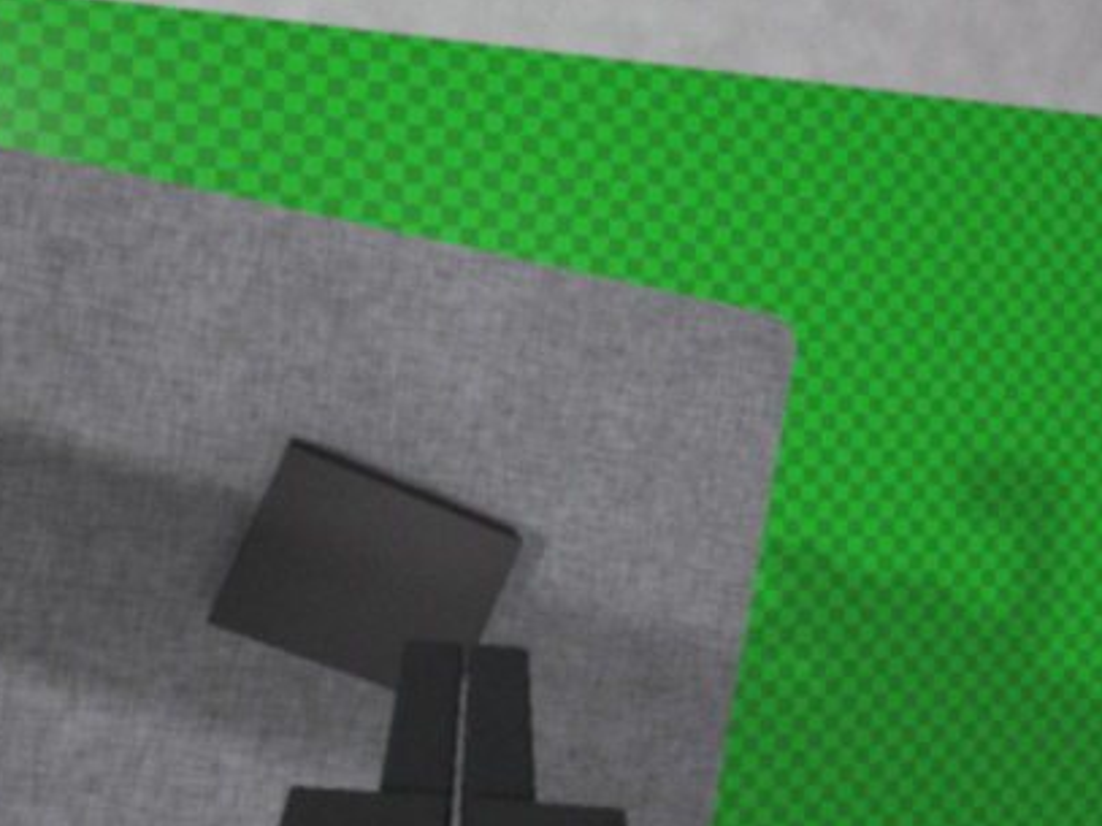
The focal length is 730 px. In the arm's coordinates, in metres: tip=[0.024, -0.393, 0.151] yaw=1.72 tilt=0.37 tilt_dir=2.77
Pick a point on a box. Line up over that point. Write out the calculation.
Box: pixel (361, 567)
Spot straight below the gripper: (389, 453)
Gap right in the image ≈ -0.011 m
Gap up in the image ≈ -0.045 m
Image right, in the arm's axes = (cos(yaw), sin(yaw)) = (cos(1.72), sin(1.72)) = (-0.149, 0.989)
Image up, in the arm's axes = (-sin(yaw), cos(yaw)) = (-0.989, -0.149)
Move = gap right · image right + gap up · image up = -0.011 · (-0.149, 0.989) + (-0.045) · (-0.989, -0.149) = (0.046, -0.004) m
Goal = tip + move = (0.024, -0.393) + (0.046, -0.004) = (0.070, -0.397) m
Distance to move = √(0.046² + (-0.004)²) = 0.046 m
Lined up before the move (within 0.02 m)? 0.046 ≥ 0.02, so no
